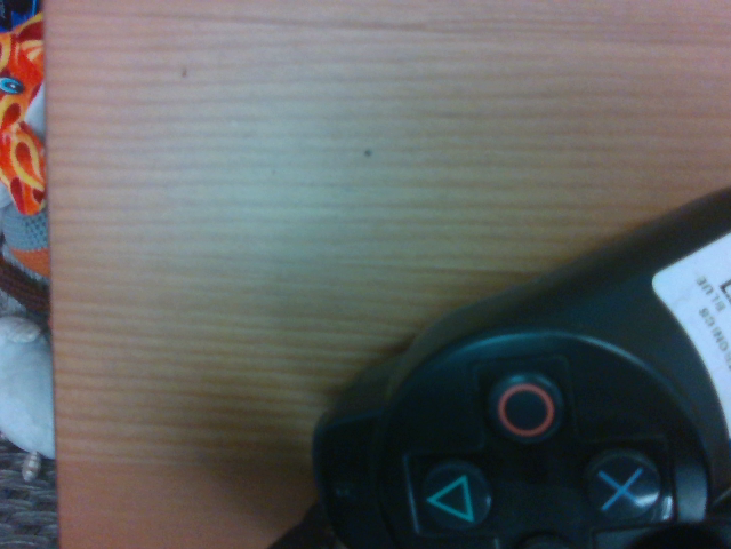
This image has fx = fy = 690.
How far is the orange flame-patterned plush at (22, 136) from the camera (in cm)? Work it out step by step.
Actual span ≈ 12.9 cm
Edges: (22, 24), (22, 213)
Span in pixels = 213 - 24 = 189 px
Distance = focal length × actual span / span in pixels = 690 × 12.9 / 189 = 47.1 cm
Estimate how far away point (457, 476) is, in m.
0.093
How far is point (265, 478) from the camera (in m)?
0.139
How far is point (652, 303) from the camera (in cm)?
9.5
